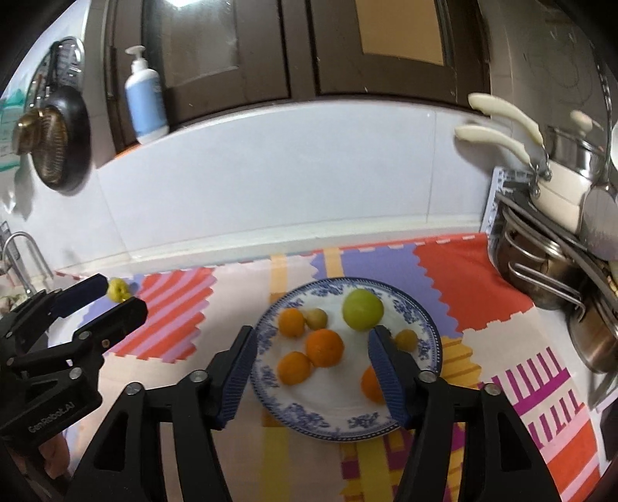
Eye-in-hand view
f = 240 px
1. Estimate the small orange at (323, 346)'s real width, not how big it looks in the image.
3.9 cm
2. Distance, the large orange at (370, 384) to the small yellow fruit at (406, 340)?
6.9 cm
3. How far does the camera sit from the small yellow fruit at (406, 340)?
23.6 cm
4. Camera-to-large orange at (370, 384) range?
19.5 cm
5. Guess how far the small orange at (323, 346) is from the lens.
22.6 cm
